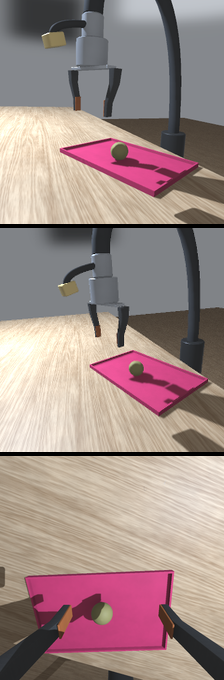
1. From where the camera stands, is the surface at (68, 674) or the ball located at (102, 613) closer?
The ball located at (102, 613).
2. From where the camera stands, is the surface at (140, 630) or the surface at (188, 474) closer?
The surface at (188, 474).
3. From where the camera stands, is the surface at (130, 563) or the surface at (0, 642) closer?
The surface at (130, 563).
